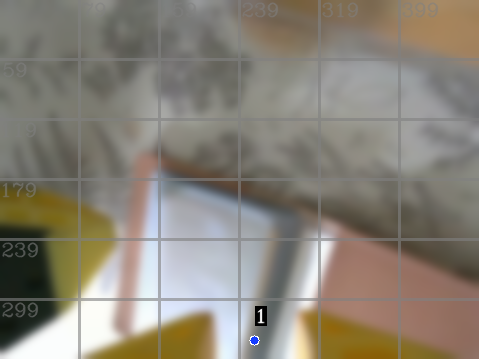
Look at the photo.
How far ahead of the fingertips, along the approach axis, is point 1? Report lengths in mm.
About 47 mm, forward only.
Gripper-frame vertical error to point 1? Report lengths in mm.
Offset is 55 mm down.
